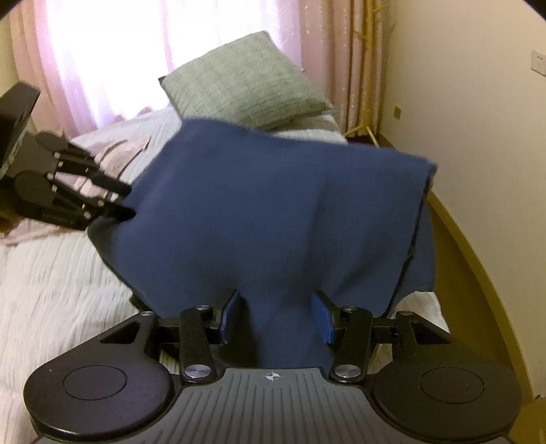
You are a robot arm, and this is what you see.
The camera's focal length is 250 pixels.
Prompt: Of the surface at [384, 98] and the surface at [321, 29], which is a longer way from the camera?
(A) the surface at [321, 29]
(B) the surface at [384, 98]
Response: (B) the surface at [384, 98]

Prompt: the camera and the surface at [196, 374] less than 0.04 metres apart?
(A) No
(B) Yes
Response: (A) No

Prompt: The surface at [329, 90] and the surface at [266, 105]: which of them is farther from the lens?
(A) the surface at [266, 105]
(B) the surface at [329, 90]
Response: (B) the surface at [329, 90]

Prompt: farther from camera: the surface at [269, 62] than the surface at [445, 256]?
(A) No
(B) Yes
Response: (A) No

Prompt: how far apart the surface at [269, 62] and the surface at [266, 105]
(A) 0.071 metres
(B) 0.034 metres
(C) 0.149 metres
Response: (C) 0.149 metres

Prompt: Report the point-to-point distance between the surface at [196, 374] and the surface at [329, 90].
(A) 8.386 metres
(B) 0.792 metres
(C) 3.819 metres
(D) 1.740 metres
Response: (D) 1.740 metres

